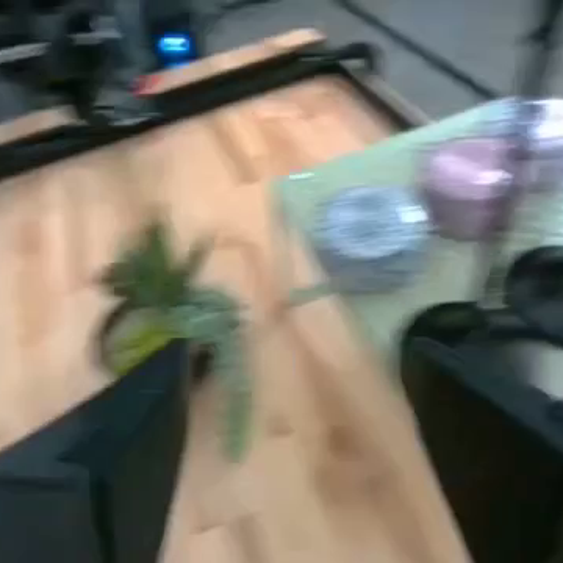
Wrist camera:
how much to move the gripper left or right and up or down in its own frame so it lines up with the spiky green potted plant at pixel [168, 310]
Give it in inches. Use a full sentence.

To line the gripper up with the spiky green potted plant at pixel [168, 310] in its own frame, it should move 3.3 in to the left and 4.1 in down.

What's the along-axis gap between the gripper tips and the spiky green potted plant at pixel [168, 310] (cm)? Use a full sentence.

Depth-wise, along the approach, the spiky green potted plant at pixel [168, 310] lies in front of the fingers by 26.1 cm.

